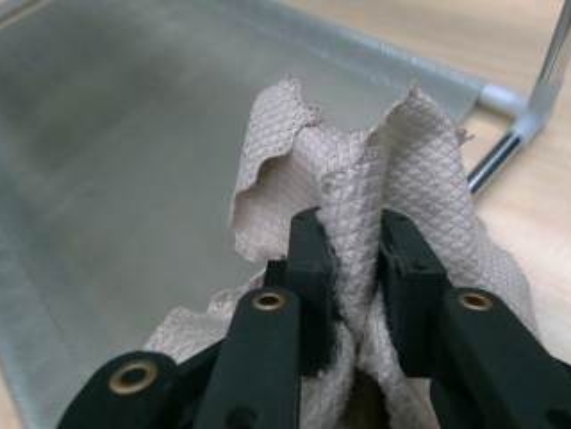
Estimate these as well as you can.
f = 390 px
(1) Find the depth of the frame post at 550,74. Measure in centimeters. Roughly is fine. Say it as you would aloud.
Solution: Eighteen centimetres.
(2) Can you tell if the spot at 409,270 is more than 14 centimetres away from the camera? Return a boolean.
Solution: False
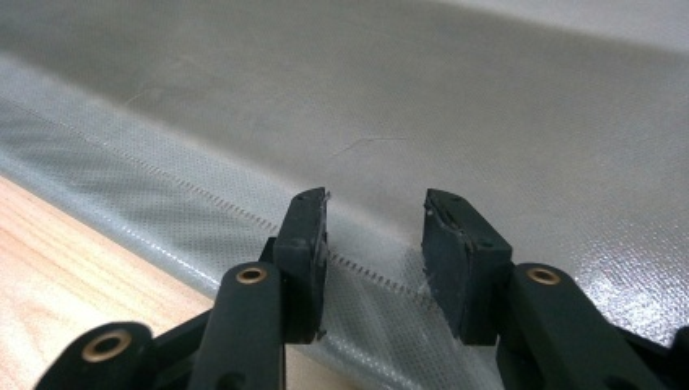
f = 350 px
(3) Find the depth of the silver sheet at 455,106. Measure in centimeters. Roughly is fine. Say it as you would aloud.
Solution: Sixteen centimetres.
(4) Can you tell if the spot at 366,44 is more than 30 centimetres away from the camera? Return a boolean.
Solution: False
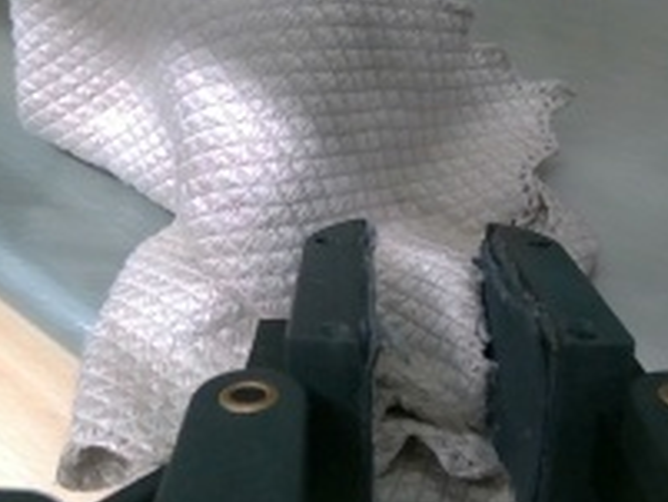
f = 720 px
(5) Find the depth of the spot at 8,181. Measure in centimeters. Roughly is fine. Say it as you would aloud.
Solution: Fifteen centimetres.
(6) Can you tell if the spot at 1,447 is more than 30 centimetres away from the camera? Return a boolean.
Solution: False
